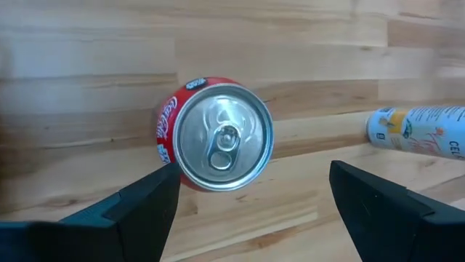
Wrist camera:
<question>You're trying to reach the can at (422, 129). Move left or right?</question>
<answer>right</answer>
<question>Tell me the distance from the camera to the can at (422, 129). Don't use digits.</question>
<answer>twenty-six centimetres</answer>
